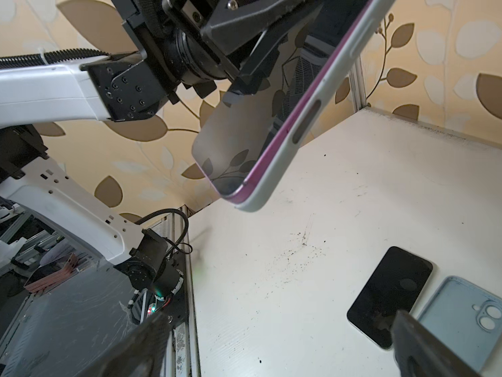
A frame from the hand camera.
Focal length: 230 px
Question: Would rotating the camera to the right push the glossy black phone further from the centre of view?
Answer: No.

Question: Scanning the gripper left-to-right across the camera view, does it line up with the glossy black phone before or after crossing where it is now?
Answer: After.

